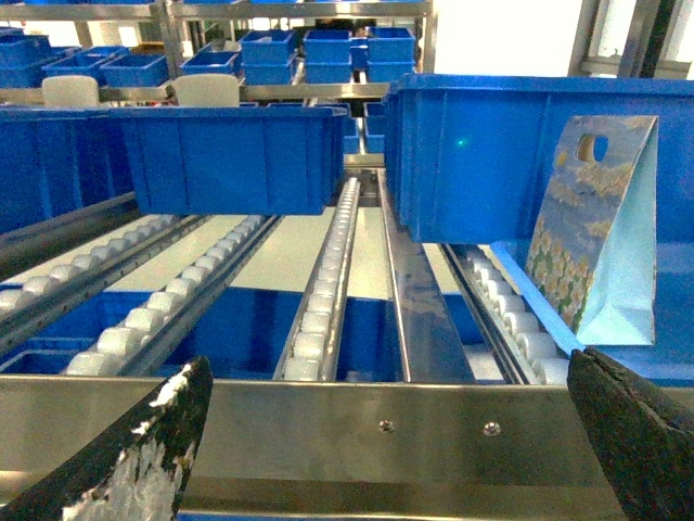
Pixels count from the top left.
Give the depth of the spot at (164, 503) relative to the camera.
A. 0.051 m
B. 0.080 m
B
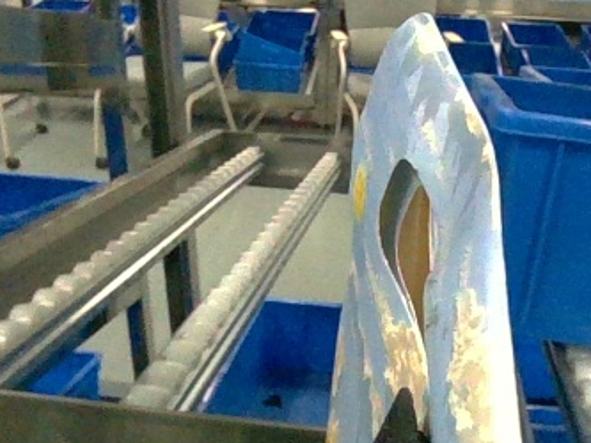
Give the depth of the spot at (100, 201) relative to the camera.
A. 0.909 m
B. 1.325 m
A
